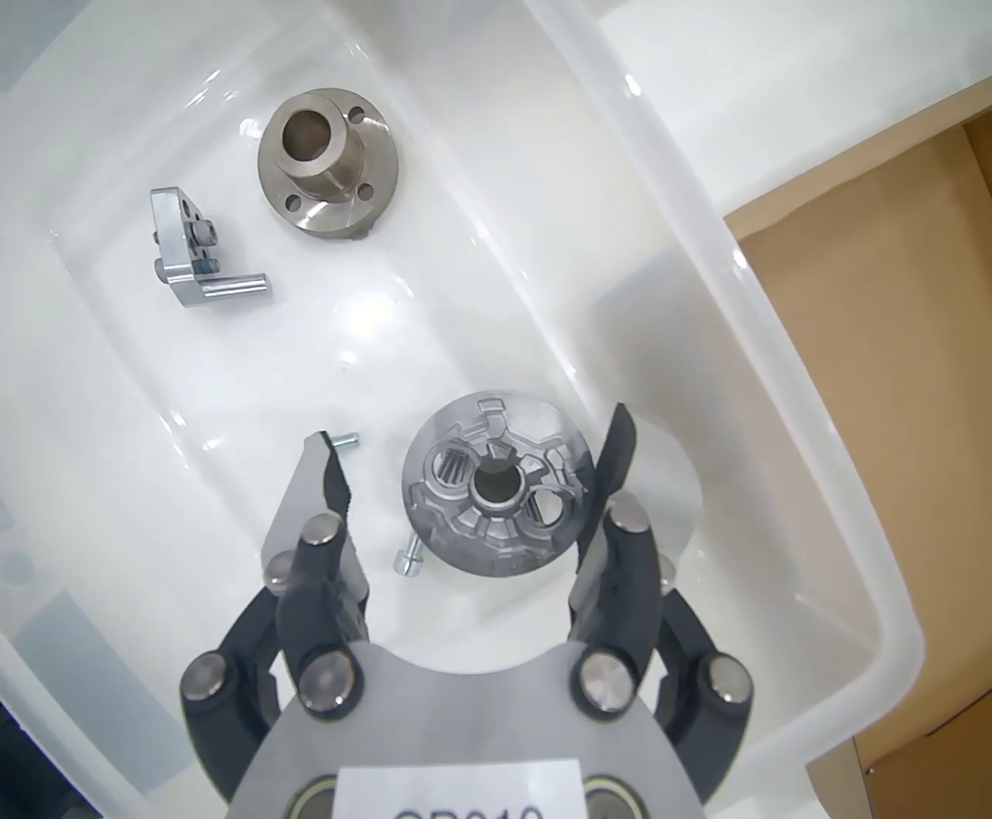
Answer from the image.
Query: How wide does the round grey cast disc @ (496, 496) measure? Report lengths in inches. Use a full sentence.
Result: The round grey cast disc @ (496, 496) measures 2.2 in across.
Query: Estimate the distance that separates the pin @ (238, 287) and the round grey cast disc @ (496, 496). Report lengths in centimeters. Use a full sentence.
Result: As the crow flies, the pin @ (238, 287) to the round grey cast disc @ (496, 496) is 13.7 cm.
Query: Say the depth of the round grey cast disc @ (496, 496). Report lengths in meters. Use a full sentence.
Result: The round grey cast disc @ (496, 496) is at a depth of 0.106 m.
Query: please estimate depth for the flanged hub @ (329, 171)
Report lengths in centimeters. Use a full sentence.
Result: Looking through the camera, the flanged hub @ (329, 171) is about 13.7 cm away.
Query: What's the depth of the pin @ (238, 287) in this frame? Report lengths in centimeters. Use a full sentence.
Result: From the viewpoint of this photo, the pin @ (238, 287) is 15.1 cm away.
